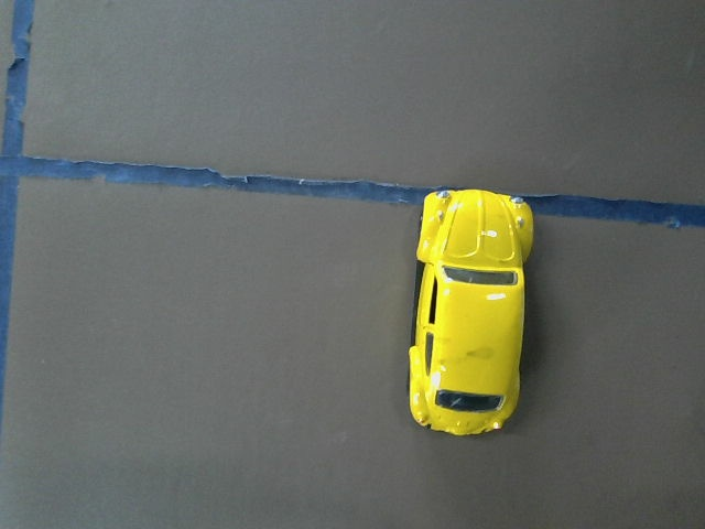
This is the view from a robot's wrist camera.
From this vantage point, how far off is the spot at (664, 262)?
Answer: Roughly 23.5 cm
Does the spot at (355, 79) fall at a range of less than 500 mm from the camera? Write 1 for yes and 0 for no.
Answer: 1
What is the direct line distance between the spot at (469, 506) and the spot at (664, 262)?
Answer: Roughly 14.4 cm
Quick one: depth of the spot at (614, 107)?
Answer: Roughly 23.6 cm
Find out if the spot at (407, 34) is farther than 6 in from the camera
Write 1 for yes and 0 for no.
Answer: 1
